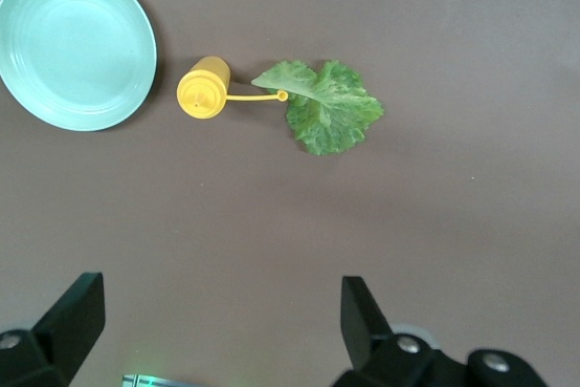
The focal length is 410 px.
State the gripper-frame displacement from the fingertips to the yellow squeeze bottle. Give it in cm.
left by 3.4, up by 7.2, forward by 22.4
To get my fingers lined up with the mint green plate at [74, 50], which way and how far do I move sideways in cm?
left by 21.0
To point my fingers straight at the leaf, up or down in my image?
up
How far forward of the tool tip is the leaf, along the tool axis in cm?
36.2
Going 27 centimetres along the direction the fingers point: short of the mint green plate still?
yes
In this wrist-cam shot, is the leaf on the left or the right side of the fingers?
right
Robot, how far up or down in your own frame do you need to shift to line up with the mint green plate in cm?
up by 12.7
